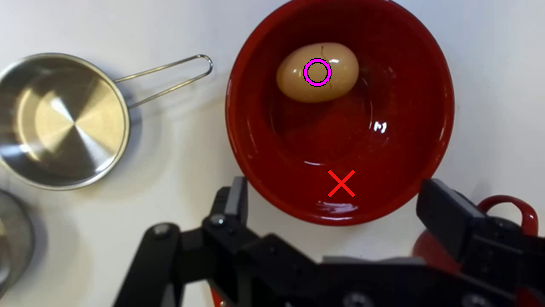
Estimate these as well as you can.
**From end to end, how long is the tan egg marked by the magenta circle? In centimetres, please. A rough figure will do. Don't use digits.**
Six centimetres.

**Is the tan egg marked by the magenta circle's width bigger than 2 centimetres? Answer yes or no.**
Yes.

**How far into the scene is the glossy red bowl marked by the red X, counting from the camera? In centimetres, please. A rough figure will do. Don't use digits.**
Twenty-five centimetres.

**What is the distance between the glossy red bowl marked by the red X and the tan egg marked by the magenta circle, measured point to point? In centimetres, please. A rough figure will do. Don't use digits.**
Nine centimetres.

